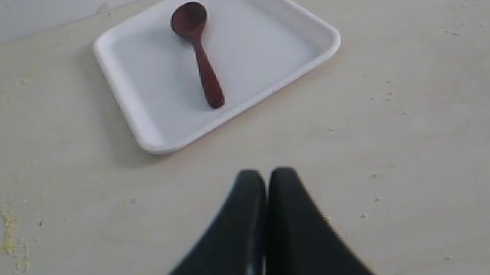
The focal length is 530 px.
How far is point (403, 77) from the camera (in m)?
0.417
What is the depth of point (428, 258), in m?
0.292
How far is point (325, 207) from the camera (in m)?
0.339
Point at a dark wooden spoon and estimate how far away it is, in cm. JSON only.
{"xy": [189, 18], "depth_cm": 57.7}
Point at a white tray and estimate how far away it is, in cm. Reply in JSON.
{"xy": [263, 40], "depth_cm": 52.1}
